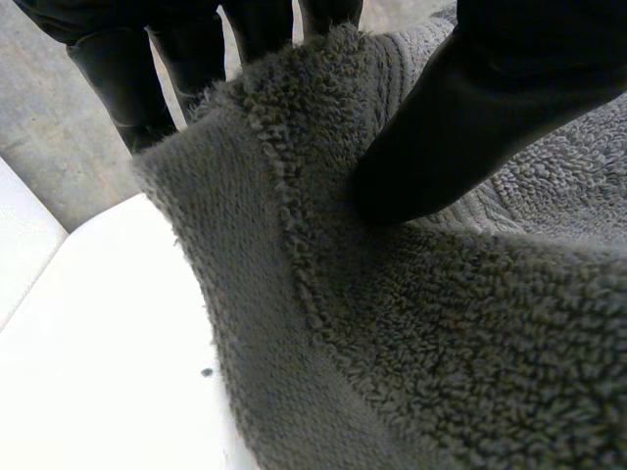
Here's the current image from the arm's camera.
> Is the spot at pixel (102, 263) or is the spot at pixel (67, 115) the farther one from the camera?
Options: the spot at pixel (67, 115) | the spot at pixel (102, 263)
the spot at pixel (67, 115)
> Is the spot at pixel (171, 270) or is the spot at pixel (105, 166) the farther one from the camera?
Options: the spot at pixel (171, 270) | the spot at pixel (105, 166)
the spot at pixel (105, 166)
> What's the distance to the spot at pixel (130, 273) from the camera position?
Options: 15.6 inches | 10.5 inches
15.6 inches
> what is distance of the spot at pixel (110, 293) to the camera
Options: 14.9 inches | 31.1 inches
14.9 inches
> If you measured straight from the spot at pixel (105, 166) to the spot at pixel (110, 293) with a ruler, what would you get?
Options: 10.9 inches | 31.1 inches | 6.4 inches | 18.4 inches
10.9 inches
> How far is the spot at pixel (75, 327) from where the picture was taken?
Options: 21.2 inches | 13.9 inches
13.9 inches
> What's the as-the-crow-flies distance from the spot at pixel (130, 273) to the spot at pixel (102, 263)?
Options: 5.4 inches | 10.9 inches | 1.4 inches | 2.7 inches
2.7 inches
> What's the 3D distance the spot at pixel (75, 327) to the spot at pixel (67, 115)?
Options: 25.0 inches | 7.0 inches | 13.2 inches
13.2 inches
